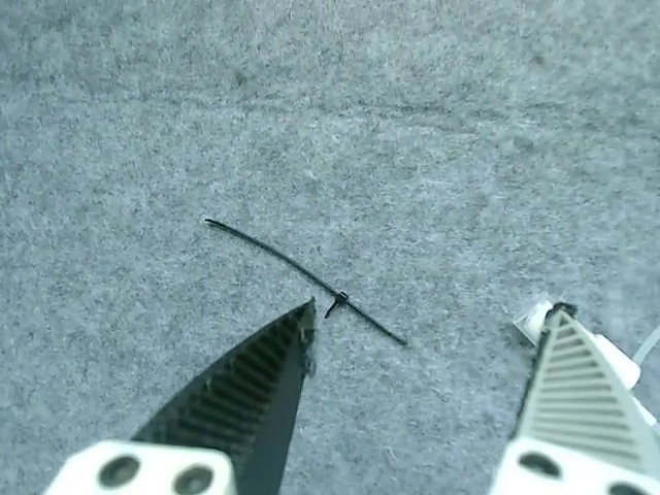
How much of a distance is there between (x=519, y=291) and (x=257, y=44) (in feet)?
0.512

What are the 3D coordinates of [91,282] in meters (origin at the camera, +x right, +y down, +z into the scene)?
(-0.125, 0.018, 0.246)

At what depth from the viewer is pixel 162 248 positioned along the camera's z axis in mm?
233

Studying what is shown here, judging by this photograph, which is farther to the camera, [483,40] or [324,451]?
[324,451]

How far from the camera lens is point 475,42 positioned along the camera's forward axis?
0.610 ft

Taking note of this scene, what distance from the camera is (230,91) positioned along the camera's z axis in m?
0.217

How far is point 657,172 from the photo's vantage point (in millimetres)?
171

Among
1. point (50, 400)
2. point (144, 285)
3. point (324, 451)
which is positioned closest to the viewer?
point (324, 451)

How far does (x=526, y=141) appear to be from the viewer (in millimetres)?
183

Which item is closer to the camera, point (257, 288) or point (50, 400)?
point (257, 288)

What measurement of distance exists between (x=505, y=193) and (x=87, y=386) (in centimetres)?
23.2

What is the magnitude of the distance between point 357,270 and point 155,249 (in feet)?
0.341

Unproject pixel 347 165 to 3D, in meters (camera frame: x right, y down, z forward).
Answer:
(0.008, -0.036, 0.204)

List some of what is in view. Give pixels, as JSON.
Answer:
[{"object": "black cable tie", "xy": [309, 273]}]

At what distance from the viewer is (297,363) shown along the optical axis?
118 mm

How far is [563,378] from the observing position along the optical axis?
0.313ft

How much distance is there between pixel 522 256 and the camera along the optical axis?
0.186m
